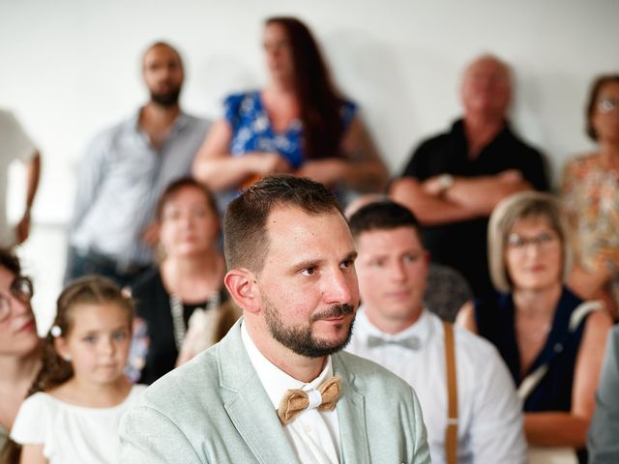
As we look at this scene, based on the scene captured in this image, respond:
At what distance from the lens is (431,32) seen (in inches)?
190

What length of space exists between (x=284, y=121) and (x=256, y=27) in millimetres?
864

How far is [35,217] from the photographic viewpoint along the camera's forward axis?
5262 mm

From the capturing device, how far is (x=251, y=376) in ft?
5.58

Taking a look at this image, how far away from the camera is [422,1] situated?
4832 millimetres

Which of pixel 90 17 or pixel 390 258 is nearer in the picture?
pixel 390 258

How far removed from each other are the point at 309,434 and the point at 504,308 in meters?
1.69

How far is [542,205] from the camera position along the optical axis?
3.29 metres

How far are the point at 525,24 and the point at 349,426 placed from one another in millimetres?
3458

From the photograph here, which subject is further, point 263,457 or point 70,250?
point 70,250

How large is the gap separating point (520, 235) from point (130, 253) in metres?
2.19

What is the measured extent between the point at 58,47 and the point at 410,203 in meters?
2.44

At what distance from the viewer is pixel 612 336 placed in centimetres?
253

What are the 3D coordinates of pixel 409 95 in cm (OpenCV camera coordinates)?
(54, -74, 487)

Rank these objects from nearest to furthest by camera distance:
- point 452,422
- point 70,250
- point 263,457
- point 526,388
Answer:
1. point 263,457
2. point 452,422
3. point 526,388
4. point 70,250

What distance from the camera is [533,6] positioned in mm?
4688

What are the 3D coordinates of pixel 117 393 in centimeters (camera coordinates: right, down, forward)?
(-52, 44, 242)

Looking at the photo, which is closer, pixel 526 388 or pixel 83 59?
pixel 526 388

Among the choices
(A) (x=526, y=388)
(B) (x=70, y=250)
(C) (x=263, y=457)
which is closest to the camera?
(C) (x=263, y=457)

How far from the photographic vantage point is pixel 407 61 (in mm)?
4863

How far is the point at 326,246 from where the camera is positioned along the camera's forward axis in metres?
1.67

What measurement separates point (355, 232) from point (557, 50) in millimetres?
2389

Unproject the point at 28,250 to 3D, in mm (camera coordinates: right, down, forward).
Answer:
(-1574, 106, 5035)
